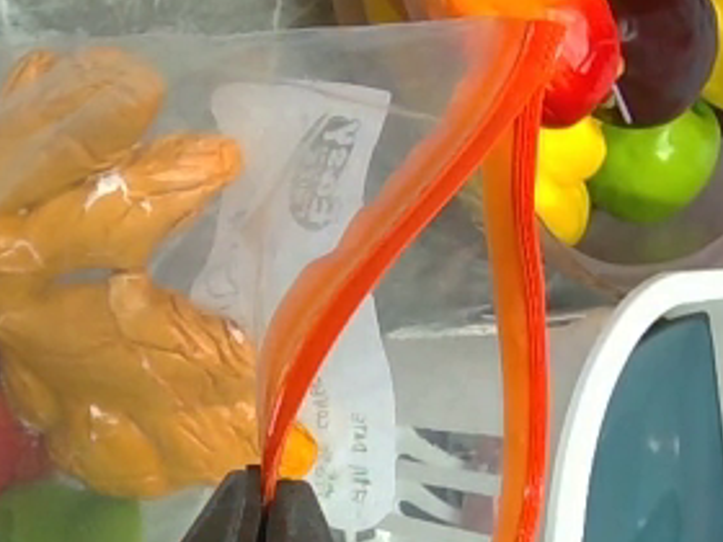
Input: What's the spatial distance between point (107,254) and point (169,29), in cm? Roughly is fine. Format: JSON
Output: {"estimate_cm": 20}
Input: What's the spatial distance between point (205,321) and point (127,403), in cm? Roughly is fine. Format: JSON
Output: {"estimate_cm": 3}
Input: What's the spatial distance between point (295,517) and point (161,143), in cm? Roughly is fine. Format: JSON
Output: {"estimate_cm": 13}
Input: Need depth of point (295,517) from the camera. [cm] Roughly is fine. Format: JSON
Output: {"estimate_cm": 12}
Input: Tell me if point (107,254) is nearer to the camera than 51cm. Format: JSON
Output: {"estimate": true}
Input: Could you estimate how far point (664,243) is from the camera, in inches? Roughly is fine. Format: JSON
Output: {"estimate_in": 23}
